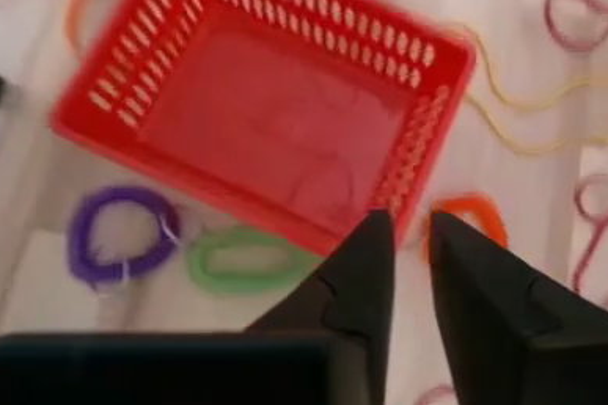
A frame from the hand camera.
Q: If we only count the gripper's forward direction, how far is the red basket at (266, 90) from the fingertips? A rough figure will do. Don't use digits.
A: seventeen centimetres
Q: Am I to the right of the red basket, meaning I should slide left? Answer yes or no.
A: yes
